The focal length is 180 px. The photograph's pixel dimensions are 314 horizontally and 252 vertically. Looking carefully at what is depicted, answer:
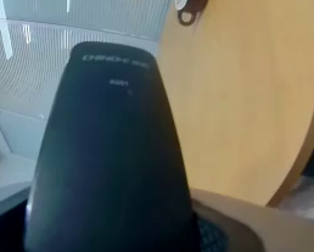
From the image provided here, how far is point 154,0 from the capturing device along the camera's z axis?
92.2 cm

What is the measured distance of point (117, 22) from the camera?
1.003 m

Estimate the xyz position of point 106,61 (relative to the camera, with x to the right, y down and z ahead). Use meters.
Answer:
(-0.029, -0.038, 0.100)

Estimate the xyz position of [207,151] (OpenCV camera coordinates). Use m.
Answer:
(0.093, 0.047, 0.351)

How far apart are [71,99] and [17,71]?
164.7 centimetres

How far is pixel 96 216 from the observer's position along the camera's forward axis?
65 millimetres

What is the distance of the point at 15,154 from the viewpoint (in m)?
2.316

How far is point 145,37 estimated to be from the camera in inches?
43.17

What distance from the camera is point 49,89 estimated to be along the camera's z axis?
4.529ft

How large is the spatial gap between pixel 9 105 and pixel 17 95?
0.790 ft

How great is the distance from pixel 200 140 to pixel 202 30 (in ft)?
0.897

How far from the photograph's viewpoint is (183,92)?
522mm

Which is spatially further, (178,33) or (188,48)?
(178,33)

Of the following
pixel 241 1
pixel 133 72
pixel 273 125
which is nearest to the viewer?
pixel 133 72

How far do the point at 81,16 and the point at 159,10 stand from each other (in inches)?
19.73

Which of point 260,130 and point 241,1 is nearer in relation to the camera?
point 260,130

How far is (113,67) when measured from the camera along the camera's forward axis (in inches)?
3.96

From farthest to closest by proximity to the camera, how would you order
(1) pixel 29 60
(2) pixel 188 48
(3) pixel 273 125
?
1. (1) pixel 29 60
2. (2) pixel 188 48
3. (3) pixel 273 125

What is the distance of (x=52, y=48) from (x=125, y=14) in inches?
23.61

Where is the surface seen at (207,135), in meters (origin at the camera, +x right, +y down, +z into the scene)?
(0.096, 0.019, 0.362)

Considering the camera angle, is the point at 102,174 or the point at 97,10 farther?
the point at 97,10

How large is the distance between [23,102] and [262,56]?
1924 mm

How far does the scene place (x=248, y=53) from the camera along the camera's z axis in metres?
0.268
